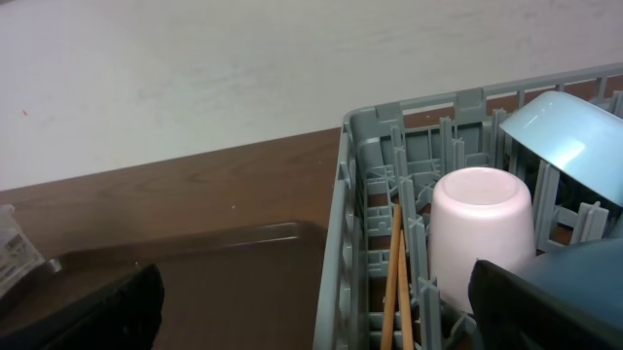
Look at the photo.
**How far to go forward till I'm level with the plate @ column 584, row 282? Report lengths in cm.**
3.3 centimeters

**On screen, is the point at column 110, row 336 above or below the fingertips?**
Below

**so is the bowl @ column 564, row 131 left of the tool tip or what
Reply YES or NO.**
NO

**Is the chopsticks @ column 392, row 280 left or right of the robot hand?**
Right

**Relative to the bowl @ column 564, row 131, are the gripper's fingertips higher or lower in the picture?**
Lower

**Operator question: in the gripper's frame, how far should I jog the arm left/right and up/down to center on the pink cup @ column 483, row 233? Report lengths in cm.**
Right 10.5 centimeters; down 4.1 centimeters

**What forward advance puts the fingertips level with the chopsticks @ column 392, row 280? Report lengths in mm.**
129 millimeters

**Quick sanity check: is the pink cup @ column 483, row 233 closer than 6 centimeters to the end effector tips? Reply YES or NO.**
NO

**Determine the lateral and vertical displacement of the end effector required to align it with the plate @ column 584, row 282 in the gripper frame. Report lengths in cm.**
Right 12.0 centimeters; down 2.8 centimeters

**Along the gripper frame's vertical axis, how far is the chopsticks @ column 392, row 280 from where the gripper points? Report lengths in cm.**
Down 11.7 centimeters

